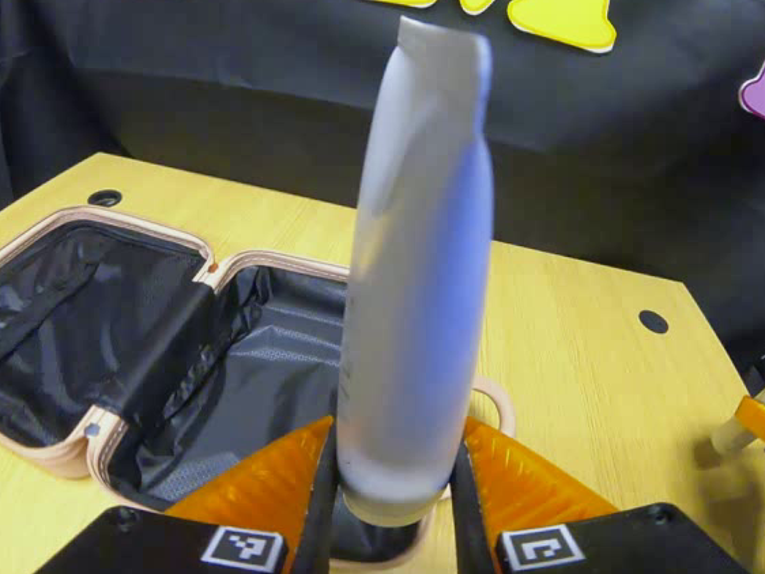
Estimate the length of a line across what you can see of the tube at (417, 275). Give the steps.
True size ≈ 2.9 cm
Edge pixels: (350, 268), (486, 284)
Apparent size = √((486 - 350)² + (284 - 268)²) = 137 px
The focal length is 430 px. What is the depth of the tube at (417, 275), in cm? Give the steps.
Distance = focal length × true size / apparent size = 430 × 2.9 / 137 = 9.1 cm
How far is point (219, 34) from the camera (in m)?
0.501
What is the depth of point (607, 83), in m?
0.487
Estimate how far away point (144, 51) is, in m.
0.516
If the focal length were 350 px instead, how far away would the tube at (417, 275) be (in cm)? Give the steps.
Distance = focal length × true size / apparent size = 350 × 2.9 / 137 = 7.4 cm
